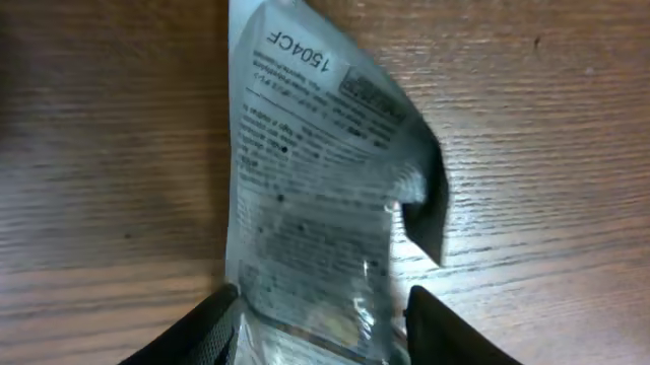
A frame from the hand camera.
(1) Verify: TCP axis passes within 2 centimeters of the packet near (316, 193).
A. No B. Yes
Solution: A
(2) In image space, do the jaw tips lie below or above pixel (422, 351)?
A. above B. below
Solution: A
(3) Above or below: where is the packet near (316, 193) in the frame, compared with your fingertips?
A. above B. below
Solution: A
